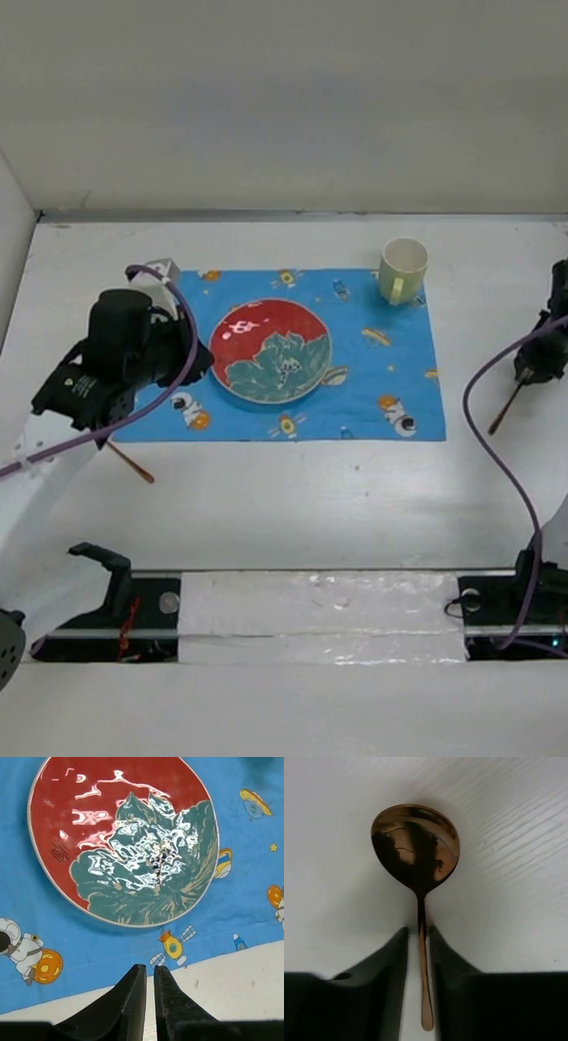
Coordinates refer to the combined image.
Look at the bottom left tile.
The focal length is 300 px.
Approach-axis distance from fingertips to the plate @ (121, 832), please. 22.1 cm
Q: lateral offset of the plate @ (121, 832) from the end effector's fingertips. 3.7 cm to the left
